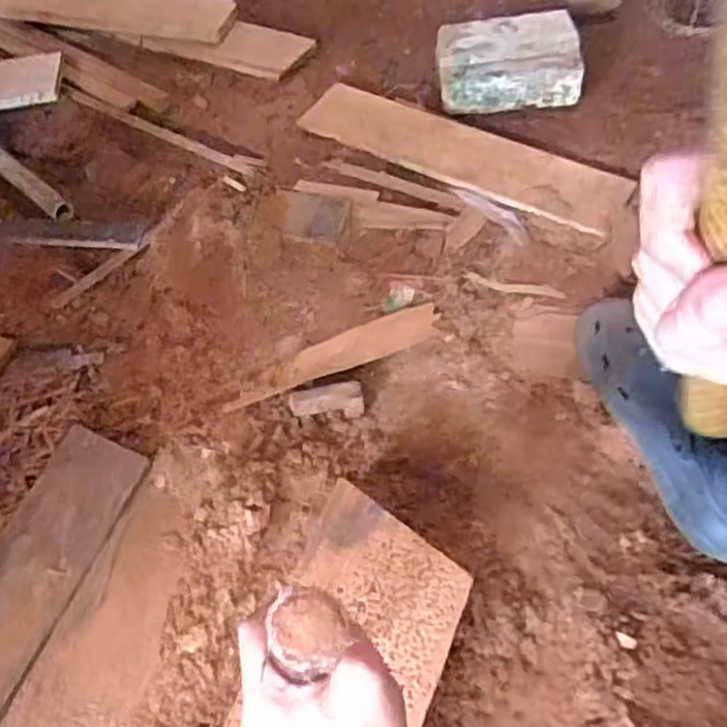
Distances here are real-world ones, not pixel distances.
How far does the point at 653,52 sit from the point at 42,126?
33.03 inches

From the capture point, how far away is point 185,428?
28.90 inches

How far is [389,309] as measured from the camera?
841 mm

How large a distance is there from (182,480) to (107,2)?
0.830m

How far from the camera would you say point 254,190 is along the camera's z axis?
0.945 metres

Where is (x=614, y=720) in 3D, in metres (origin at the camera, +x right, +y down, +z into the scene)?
(0.181, 0.261, 0.601)

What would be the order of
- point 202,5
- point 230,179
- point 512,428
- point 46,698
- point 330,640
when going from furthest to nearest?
point 202,5
point 230,179
point 512,428
point 46,698
point 330,640

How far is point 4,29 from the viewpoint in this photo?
1.126 m

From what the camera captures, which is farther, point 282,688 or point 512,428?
point 512,428

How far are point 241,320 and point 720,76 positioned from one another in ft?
2.190

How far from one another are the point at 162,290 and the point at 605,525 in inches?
20.18

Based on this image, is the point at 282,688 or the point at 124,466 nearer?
the point at 282,688

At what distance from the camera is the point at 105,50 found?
3.524 ft

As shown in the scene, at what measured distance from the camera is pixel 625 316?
75.3 centimetres

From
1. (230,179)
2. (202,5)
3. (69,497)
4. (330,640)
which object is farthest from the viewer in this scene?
(202,5)

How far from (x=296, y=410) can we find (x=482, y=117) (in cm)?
51.7

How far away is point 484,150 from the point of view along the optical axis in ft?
3.199

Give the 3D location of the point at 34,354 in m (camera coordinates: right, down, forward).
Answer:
(-0.355, -0.010, 0.788)

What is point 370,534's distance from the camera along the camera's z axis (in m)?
0.612

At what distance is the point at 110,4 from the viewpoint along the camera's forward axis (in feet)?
3.673

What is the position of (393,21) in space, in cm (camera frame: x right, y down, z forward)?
(4.4, -53.3, 118.5)

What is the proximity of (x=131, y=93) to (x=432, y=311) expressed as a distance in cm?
55.1

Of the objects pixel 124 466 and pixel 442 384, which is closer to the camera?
pixel 124 466
